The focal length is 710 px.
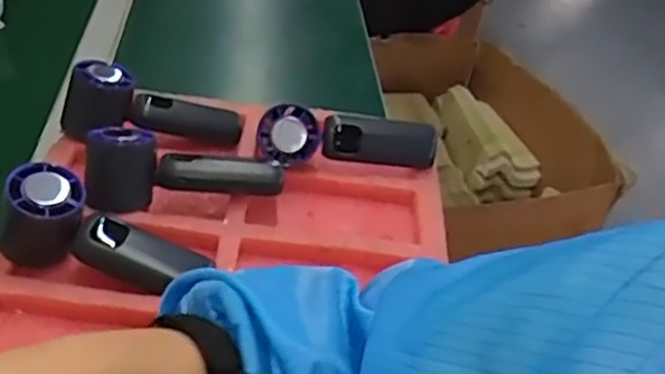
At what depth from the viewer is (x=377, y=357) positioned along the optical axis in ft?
1.085

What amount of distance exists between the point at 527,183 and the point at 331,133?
0.851 m

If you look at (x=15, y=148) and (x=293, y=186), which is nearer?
(x=293, y=186)

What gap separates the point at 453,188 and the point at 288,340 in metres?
1.052

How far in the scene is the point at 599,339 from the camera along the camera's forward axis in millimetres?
246

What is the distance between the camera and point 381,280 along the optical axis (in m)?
0.430

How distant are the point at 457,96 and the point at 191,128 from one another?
0.958 m

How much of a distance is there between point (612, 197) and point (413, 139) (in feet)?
2.100

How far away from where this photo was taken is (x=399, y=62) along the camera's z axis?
57.25 inches

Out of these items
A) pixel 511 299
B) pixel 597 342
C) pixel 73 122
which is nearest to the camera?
pixel 597 342

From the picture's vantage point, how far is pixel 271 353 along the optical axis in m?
0.347

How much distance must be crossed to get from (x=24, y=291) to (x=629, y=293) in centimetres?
38.0

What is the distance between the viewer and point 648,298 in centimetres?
24.0

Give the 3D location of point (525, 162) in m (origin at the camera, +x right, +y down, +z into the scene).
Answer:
(0.359, -0.047, 1.364)

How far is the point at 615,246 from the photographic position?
0.914 ft

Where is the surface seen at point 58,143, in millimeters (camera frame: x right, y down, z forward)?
(-232, -36, 589)

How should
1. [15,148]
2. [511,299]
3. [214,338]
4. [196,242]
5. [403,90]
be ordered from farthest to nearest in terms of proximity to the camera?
[403,90] > [15,148] > [196,242] > [214,338] > [511,299]

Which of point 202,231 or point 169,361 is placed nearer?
point 169,361

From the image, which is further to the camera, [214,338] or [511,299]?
[214,338]

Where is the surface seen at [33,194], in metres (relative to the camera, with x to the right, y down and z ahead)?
(-0.202, 0.005, 0.470)

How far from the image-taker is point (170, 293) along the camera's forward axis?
0.415 m

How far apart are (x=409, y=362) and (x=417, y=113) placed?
49.81 inches

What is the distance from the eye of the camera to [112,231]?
0.516 m
